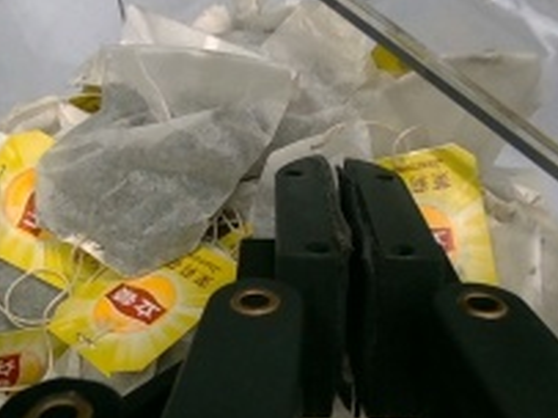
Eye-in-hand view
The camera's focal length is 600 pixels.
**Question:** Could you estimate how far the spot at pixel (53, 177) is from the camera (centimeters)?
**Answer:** Somewhere near 12.1 centimeters.

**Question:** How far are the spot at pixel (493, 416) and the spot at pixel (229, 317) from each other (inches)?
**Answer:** Around 1.2 inches, point to point.

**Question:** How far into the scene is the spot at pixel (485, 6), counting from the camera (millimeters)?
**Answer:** I'd say 253 millimeters.

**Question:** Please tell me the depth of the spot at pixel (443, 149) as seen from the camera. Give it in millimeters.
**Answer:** The depth is 120 millimeters.

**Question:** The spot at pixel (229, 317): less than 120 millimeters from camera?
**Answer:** Yes.

